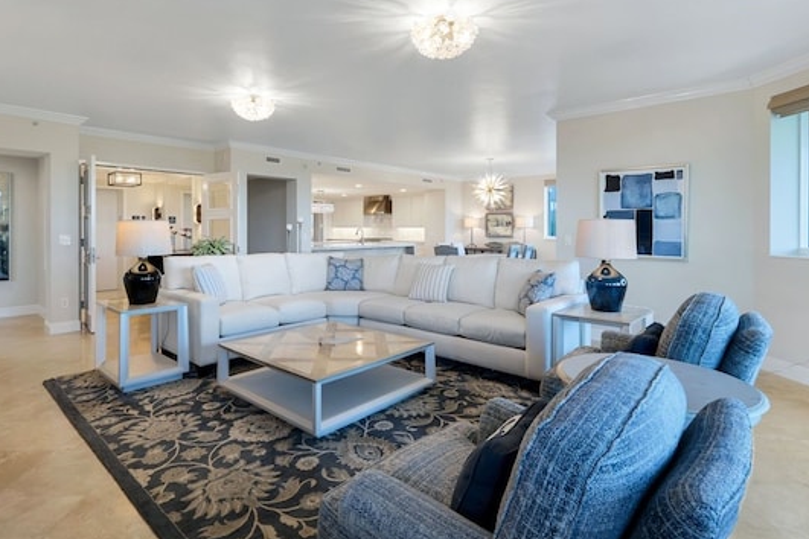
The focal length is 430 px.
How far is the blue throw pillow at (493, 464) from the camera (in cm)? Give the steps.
Endpoints: (540, 398), (483, 528)
Physical size ≈ 31.7 cm
Size in pixels = √((540 - 483)² + (528 - 398)²) = 142 px
Depth = focal length × physical size / size in pixels = 430 × 31.7 / 142 = 96.0 cm
